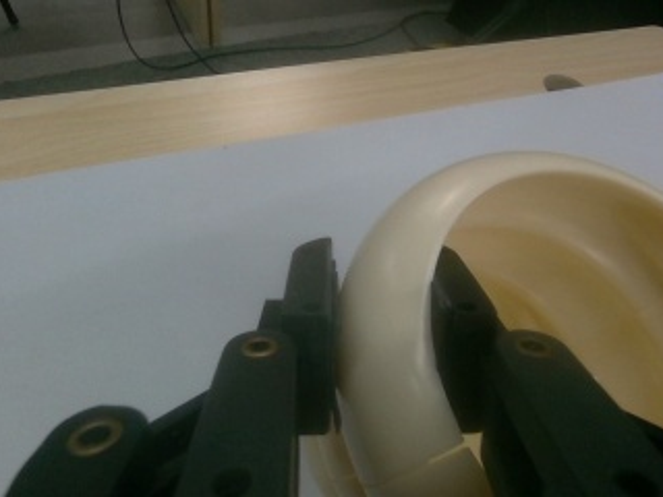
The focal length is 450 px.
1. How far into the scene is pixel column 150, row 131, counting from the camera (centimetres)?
About 32.1 cm from the camera.
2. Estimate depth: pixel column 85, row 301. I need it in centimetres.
22.3 cm, roughly.
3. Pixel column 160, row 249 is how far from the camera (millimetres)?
Approximately 246 mm.
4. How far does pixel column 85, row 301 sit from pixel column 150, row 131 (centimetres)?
Approximately 14.8 cm.
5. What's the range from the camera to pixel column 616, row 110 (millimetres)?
Close to 404 mm.
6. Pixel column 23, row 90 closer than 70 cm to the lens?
no
